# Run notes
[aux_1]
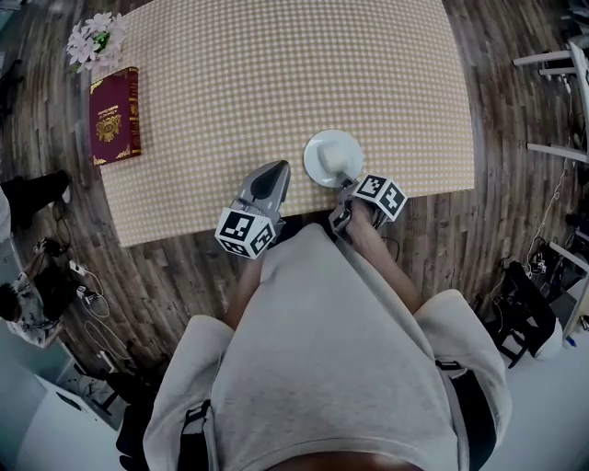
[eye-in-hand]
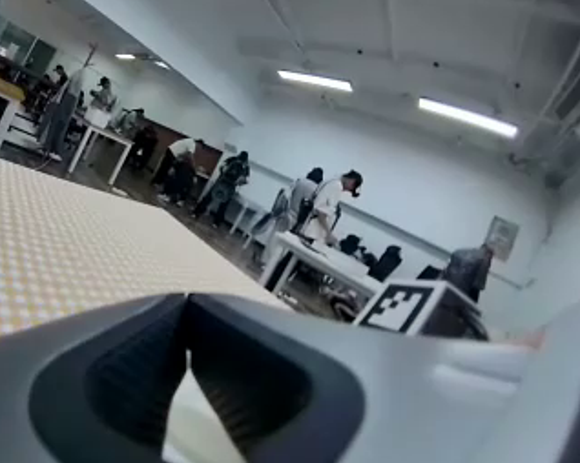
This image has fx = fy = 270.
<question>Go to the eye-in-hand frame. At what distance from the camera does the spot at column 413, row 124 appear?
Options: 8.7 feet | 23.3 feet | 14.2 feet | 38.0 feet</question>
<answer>14.2 feet</answer>
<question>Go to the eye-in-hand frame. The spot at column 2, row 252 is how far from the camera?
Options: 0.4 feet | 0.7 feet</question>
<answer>0.7 feet</answer>
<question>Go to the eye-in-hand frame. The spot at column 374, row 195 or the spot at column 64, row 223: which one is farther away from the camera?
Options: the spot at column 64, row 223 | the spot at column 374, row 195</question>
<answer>the spot at column 374, row 195</answer>
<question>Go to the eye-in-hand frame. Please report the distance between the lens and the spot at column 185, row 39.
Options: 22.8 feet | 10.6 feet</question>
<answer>10.6 feet</answer>
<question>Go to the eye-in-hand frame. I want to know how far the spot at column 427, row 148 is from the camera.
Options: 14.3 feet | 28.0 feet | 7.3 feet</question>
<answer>14.3 feet</answer>
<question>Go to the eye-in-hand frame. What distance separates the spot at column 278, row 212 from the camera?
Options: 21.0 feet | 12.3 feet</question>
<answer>12.3 feet</answer>
